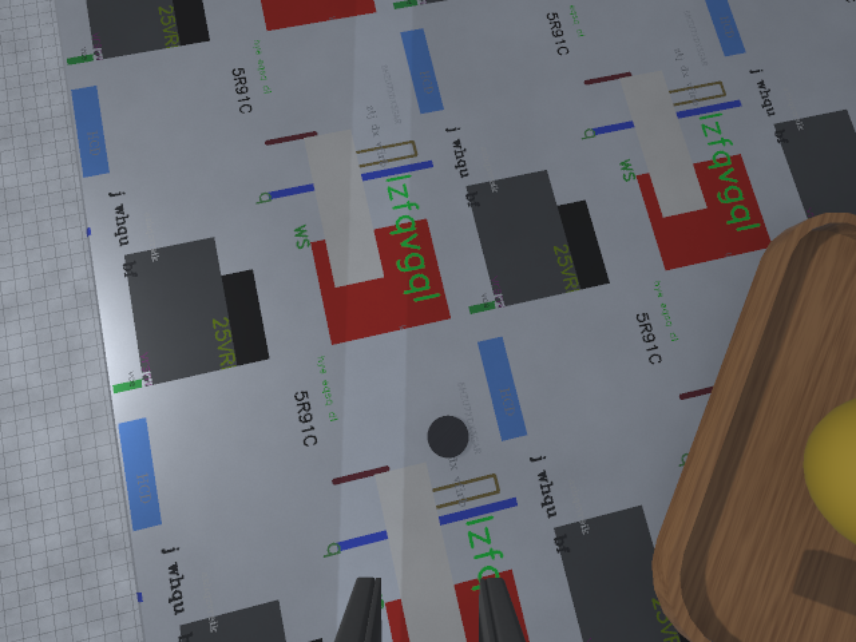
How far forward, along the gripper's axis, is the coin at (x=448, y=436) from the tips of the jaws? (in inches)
about 4.8 in
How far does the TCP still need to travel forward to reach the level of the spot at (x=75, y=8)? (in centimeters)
about 17.0 cm
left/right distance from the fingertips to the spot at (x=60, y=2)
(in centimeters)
left: 18.4 cm
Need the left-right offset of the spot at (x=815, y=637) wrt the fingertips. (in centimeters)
right: 16.5 cm
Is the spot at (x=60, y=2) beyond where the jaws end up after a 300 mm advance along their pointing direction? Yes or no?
no
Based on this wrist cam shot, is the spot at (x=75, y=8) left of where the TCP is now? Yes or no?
yes
